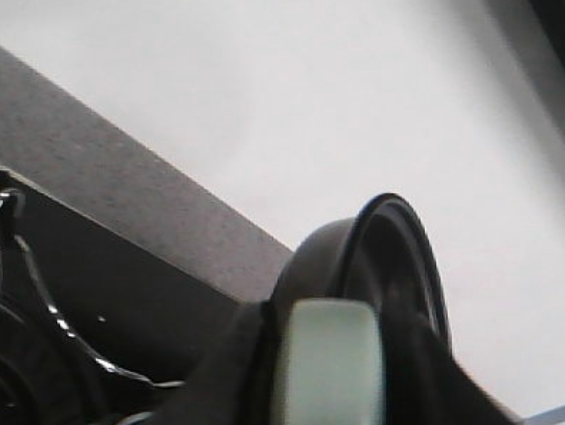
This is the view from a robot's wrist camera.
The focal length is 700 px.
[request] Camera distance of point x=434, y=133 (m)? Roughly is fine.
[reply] 0.59 m
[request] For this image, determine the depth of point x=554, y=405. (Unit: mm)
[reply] 1148 mm
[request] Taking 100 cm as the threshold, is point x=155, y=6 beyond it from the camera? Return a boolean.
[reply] false
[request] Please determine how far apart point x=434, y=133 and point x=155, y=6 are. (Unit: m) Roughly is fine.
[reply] 0.25 m
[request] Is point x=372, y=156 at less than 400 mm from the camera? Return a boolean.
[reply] false
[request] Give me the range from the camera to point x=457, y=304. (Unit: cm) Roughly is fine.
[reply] 84 cm
